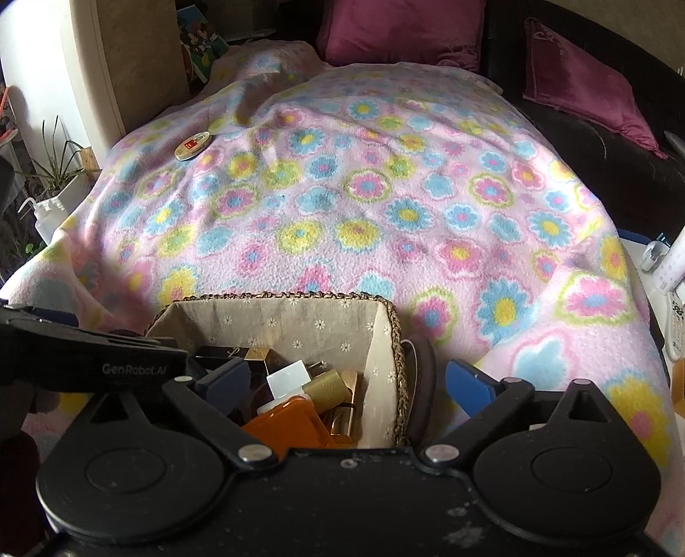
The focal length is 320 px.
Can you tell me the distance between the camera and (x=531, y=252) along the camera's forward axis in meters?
0.33

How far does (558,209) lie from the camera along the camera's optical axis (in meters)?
0.38

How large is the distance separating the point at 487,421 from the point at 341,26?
1.32 metres

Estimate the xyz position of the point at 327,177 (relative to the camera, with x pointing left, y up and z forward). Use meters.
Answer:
(0.033, 0.155, 0.446)

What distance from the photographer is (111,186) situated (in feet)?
1.33

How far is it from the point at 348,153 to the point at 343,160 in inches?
0.75

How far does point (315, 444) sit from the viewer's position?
9.30 inches

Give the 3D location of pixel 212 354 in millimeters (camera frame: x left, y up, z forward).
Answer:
(138, -71, 297)

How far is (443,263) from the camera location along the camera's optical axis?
0.32 m

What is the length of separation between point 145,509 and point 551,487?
7.1 centimetres

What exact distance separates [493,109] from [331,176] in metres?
0.52

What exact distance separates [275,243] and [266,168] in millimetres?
191

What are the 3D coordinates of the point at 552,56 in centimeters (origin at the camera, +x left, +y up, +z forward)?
(-80.7, 91.1, 83.4)

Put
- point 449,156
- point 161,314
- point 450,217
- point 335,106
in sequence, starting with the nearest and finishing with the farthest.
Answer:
point 161,314
point 450,217
point 449,156
point 335,106

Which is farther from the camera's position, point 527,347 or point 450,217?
point 450,217

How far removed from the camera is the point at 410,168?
46.1cm

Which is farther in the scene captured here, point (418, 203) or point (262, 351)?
point (418, 203)

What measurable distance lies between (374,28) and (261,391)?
1227mm

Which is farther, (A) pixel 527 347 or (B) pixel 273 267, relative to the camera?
(B) pixel 273 267

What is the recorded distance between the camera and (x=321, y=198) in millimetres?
409

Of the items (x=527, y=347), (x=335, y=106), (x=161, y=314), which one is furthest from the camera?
(x=335, y=106)

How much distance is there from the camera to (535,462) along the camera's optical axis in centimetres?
4.9

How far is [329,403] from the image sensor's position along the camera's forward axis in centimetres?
26.0
